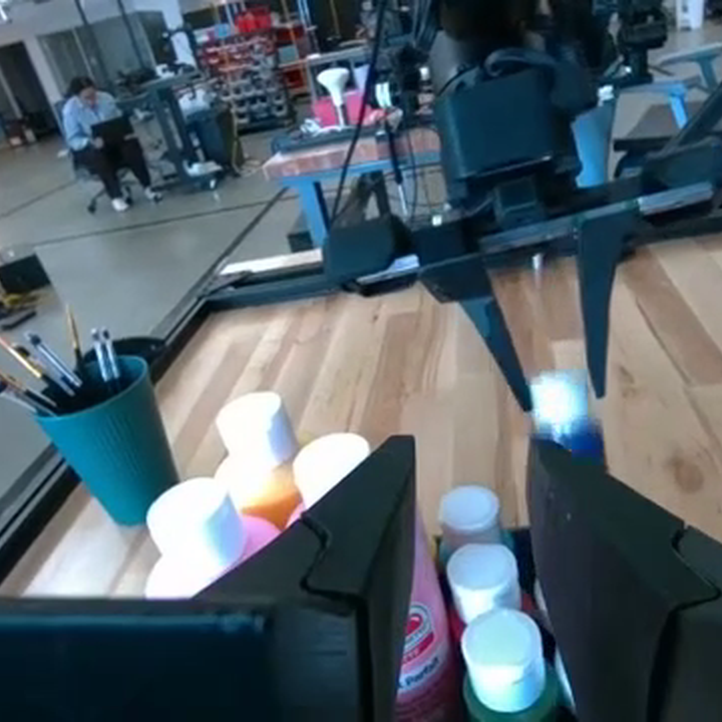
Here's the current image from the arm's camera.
If the photo were rotated a quarter turn counterclockwise, would the white cap at <502, 634> end up nearer the bottom or top?
A) bottom B) top
Answer: B
Drag the white cap at <502, 634> horizontally toward the nearest side edge of the frame. Which of its sides is at the back, right or left?
A) right B) left
Answer: B
